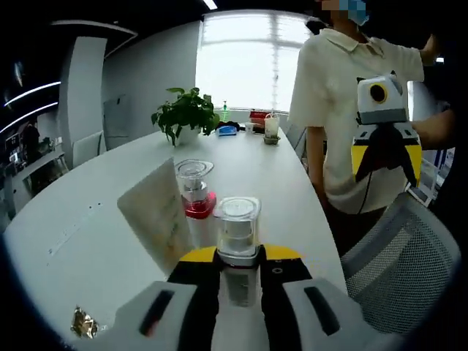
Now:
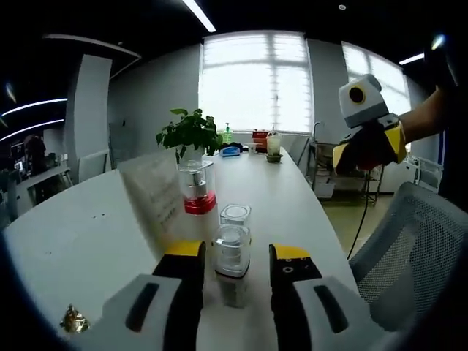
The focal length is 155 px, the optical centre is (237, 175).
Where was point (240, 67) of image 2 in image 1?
[241, 45]
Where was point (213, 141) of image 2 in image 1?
[209, 121]
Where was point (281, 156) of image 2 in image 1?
[278, 138]
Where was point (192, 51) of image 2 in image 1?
[191, 28]
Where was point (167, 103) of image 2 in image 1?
[164, 80]
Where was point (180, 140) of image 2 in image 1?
[176, 120]
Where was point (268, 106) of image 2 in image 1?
[269, 85]
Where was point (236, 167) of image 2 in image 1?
[233, 148]
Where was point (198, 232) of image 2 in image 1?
[199, 235]
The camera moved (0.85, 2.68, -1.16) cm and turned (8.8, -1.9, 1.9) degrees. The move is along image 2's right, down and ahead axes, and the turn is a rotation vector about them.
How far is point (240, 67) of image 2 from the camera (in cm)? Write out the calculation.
Match in image 1: (241, 45)
Lens distortion: too large to triangulate
Estimated depth ≈ 201.7 cm
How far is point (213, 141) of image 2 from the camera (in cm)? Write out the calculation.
Match in image 1: (209, 121)
Lens distortion: small
Corrected for the turn = (209, 121) rotated by (-8.8, 1.9, -1.9) degrees = (214, 148)
Shift in y = 148 - 141 = 7 px, too small to triangulate
Estimated depth ≈ 84.9 cm
